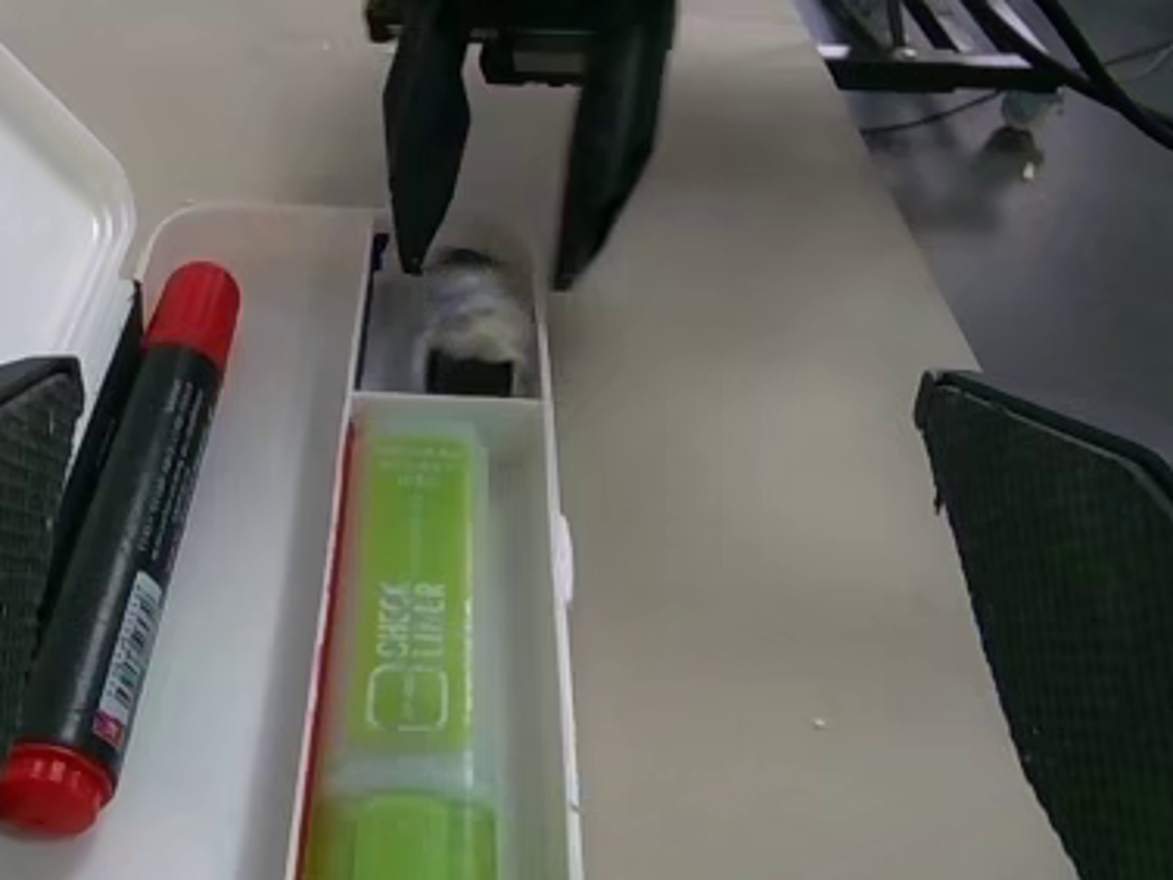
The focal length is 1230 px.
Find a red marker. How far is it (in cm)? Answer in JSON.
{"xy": [82, 704], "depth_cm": 17.7}
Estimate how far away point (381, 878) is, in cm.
16.6
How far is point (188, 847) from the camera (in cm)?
17.8
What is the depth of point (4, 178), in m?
0.234
